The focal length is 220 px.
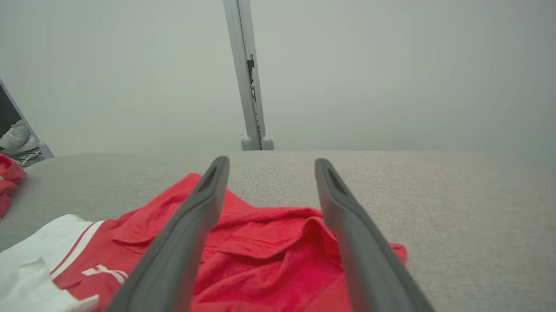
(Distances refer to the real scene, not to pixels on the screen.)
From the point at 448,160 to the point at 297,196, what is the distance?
0.254m

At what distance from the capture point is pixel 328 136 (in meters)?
0.692

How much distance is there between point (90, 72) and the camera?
701mm

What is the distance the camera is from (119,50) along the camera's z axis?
644 mm

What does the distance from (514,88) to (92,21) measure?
45.99 inches

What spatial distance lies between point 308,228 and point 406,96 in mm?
553

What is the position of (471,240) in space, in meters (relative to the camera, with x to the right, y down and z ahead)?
(0.195, 0.085, 0.218)

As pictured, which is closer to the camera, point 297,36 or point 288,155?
point 288,155

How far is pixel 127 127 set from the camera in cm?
80.0

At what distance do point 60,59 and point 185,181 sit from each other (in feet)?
2.646

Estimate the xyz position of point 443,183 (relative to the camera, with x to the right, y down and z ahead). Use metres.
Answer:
(0.224, 0.037, 0.296)

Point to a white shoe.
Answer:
(15, 134)

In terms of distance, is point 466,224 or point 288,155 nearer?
point 466,224

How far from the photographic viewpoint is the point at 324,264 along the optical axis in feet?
0.652

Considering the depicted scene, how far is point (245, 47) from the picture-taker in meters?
0.597

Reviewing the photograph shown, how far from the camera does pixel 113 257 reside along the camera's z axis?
22.6 centimetres

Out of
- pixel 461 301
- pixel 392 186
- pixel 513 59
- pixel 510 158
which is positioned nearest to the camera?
pixel 461 301

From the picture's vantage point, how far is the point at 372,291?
59 mm
